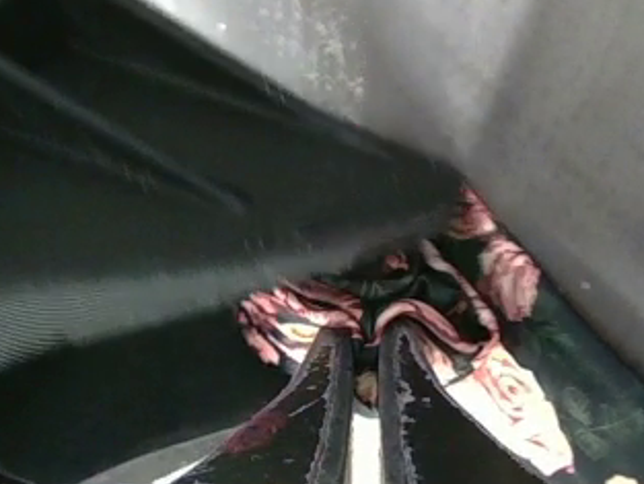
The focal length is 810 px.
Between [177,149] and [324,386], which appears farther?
[177,149]

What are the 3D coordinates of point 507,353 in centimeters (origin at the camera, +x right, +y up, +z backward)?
(3.3, -1.9, -13.9)

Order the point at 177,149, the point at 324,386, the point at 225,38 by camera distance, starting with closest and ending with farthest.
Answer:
1. the point at 324,386
2. the point at 177,149
3. the point at 225,38

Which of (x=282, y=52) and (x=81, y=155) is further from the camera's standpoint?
(x=282, y=52)

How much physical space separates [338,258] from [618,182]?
0.043 metres

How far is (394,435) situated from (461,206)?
0.174ft

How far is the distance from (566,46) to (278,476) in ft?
0.211

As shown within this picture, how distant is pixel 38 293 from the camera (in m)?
0.114

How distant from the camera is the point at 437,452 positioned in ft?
0.286

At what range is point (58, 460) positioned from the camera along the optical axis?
0.154 meters

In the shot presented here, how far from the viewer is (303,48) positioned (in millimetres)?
161

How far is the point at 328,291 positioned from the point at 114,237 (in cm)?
4.9

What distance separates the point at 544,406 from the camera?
13.8 centimetres

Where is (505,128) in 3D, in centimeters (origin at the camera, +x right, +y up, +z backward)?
(2.8, 1.7, -12.1)

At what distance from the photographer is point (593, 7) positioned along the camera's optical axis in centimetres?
9.6

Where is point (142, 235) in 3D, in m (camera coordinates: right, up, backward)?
(-0.026, 0.001, -0.120)

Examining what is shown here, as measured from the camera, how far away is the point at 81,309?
0.385ft

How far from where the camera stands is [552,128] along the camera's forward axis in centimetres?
11.2

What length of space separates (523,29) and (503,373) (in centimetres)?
6.3

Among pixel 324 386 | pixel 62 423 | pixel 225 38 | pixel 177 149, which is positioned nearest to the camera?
pixel 324 386

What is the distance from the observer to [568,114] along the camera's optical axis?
0.354 feet

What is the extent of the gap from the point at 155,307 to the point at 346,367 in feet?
0.097

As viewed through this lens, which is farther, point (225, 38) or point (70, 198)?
point (225, 38)
